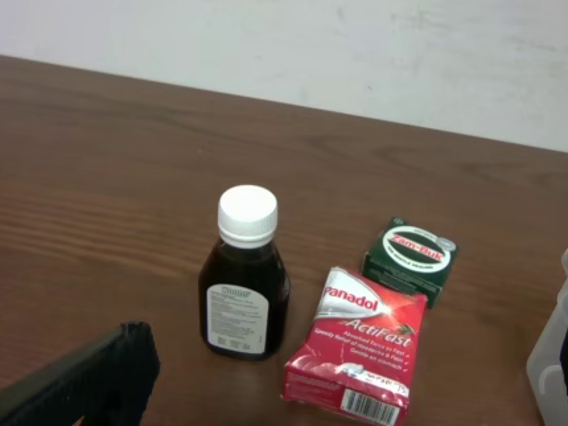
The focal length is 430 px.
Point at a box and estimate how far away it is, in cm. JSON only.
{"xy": [408, 259], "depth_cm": 33.1}
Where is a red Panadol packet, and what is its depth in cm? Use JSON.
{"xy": [350, 367], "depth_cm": 23.6}
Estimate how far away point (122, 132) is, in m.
0.472
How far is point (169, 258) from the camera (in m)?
0.329
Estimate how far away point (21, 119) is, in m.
0.461
